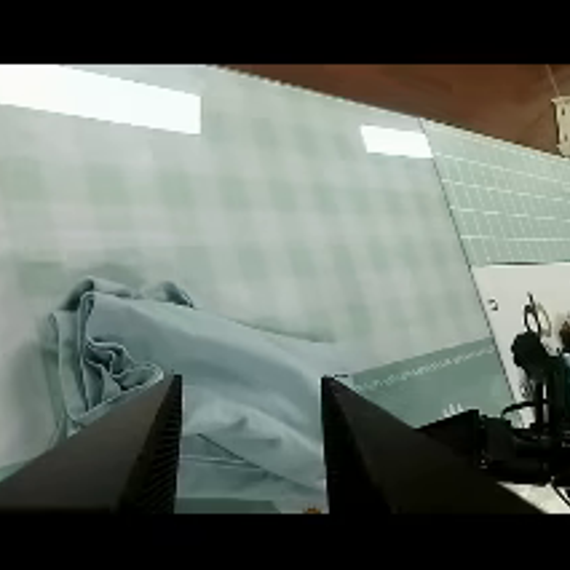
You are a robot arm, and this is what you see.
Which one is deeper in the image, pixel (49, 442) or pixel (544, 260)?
pixel (544, 260)
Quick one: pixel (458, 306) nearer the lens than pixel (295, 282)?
no
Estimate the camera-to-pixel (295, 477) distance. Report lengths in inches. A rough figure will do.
around 24 inches
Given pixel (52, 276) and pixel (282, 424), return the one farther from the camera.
pixel (282, 424)
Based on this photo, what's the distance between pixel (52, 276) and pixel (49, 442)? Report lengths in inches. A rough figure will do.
around 5 inches
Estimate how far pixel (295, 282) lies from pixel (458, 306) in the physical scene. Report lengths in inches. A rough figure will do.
around 14 inches
